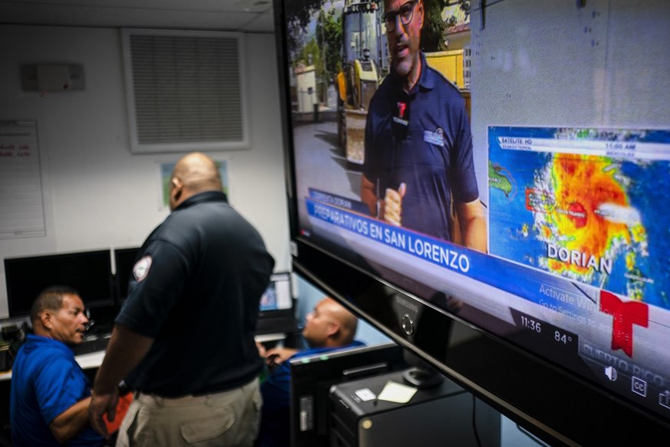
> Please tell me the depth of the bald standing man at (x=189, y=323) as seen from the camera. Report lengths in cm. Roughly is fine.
311 centimeters
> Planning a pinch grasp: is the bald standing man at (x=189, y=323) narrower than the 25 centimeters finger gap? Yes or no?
no
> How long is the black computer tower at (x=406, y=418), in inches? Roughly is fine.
16 inches
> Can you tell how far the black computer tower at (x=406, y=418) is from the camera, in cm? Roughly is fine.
216 centimeters
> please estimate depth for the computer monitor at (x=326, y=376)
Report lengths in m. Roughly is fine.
2.62 meters
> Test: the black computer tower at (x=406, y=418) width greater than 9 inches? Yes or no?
no
